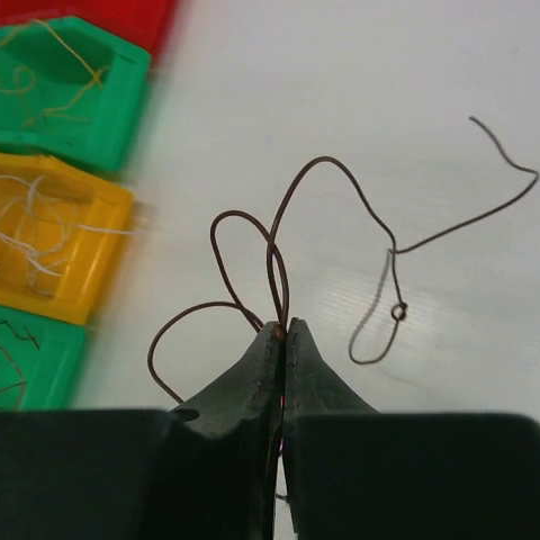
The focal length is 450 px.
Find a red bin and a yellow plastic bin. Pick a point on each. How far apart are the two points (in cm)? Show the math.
Red bin: pixel (138, 21), depth ≈ 40.3 cm
Yellow plastic bin: pixel (32, 225), depth ≈ 44.7 cm
Gap in the image plane ≈ 22.0 cm
Depth gap = 44.7 - 40.3 = 4.4 cm
Straight-line distance = √(gap in the image plane² + depth gap²) = √(22.0² + 4.4²) = 22.4 cm
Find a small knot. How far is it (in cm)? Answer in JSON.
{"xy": [398, 312], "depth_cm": 29.0}
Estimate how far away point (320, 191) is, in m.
0.33
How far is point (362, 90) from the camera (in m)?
0.34
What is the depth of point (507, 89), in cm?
29.5
